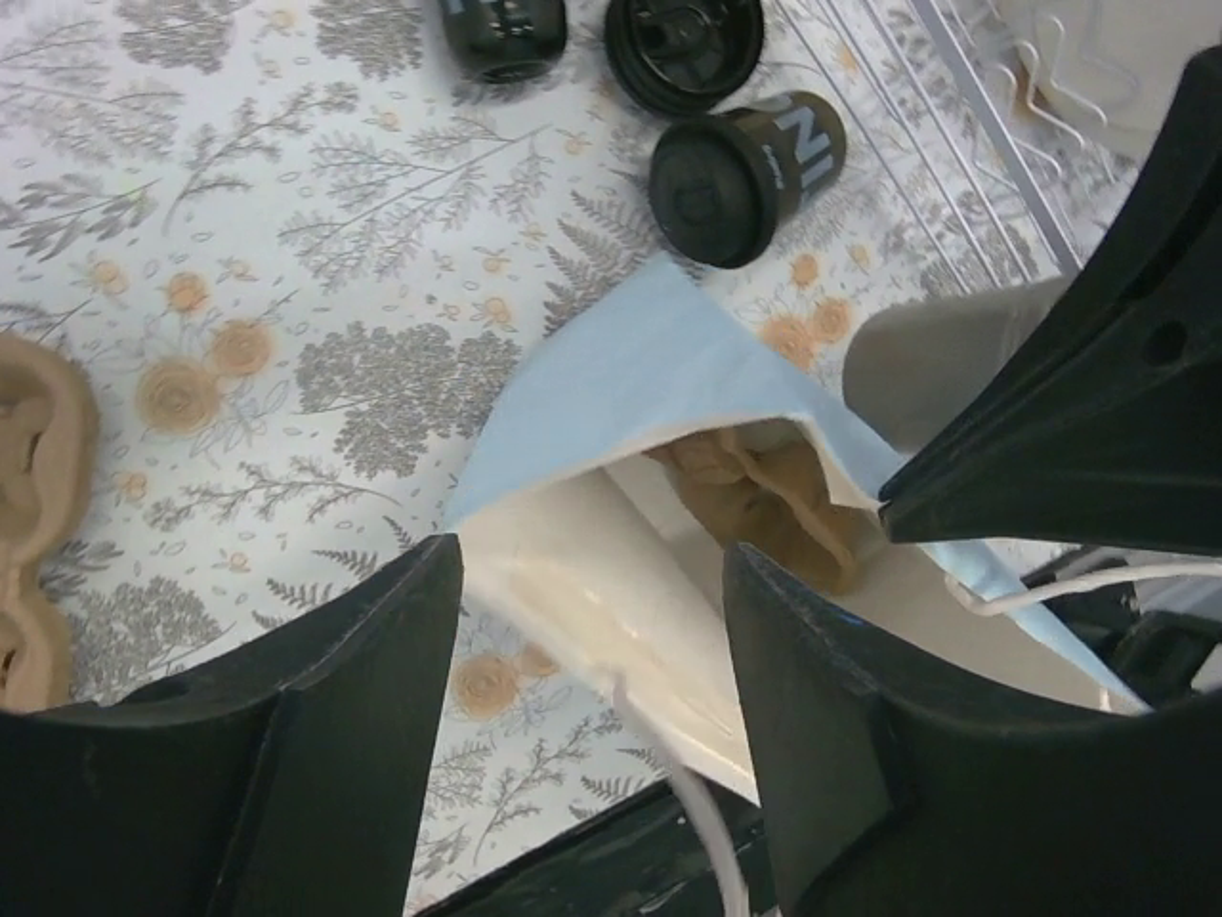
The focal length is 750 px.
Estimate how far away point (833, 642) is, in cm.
9.1
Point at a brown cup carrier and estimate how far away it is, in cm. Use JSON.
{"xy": [48, 411], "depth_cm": 35.6}
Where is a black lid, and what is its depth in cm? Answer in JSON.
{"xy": [680, 56], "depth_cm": 43.2}
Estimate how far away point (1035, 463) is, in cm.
17.6
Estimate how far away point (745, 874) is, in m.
0.52
